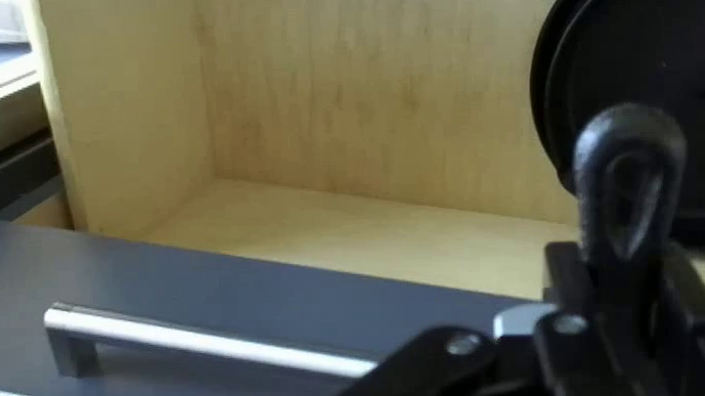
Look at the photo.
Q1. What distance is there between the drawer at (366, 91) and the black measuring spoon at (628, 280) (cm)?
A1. 56.4 cm

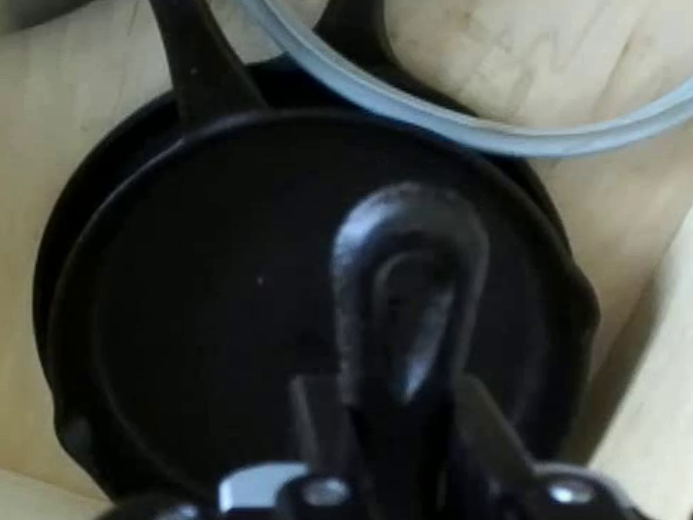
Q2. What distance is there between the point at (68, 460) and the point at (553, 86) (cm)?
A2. 31.7 cm

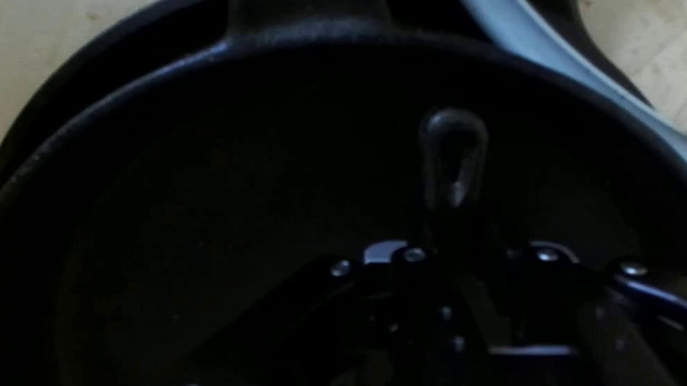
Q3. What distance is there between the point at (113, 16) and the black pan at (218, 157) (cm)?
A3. 5.6 cm

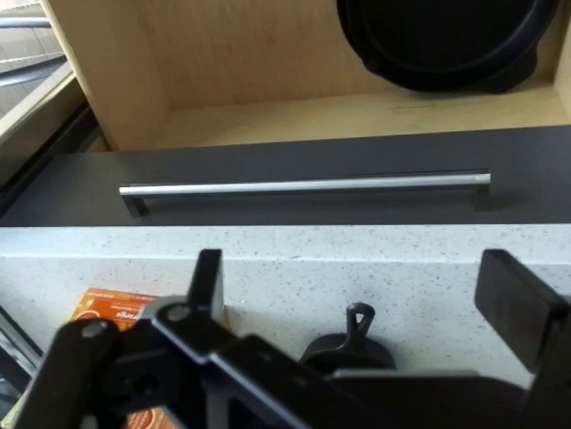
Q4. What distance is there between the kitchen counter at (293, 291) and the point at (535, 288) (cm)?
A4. 27.0 cm

